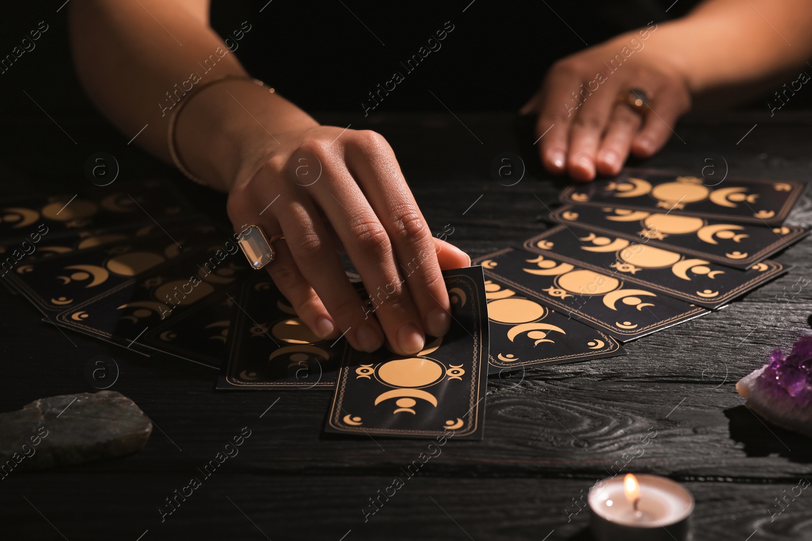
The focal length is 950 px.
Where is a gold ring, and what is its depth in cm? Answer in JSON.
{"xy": [258, 246], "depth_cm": 44.0}
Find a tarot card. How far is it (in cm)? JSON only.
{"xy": [653, 264], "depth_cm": 47.1}
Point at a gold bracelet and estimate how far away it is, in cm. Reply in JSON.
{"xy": [178, 112], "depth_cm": 55.0}
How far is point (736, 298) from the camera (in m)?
0.44
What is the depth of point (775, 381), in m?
0.36
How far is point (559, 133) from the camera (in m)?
0.62
